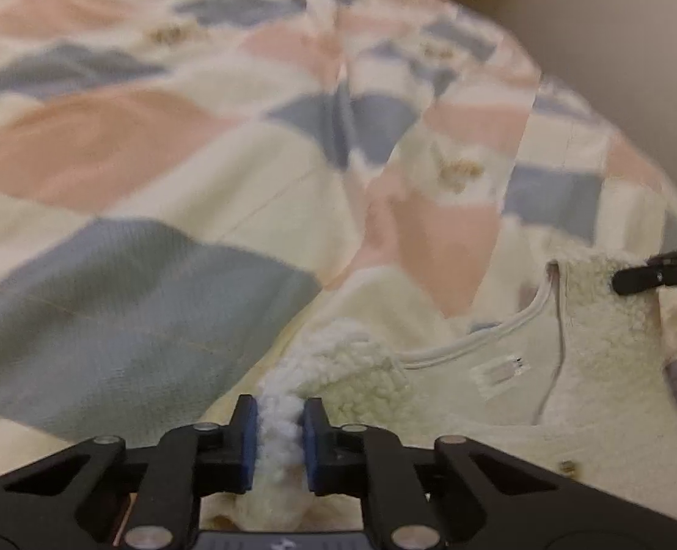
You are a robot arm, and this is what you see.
(1) Let me know the depth of the checked quilt at pixel [146, 164]. Report lengths in mm. Roughly is fine.
Solution: 248
(2) Roughly how far is the surface at [16, 24] from the checked quilt at pixel [146, 164] in the actual scene in mm? Roughly is fine.
Solution: 300
(3) does the surface at [133, 458] sit further than 110 mm away from the lens
Solution: No.
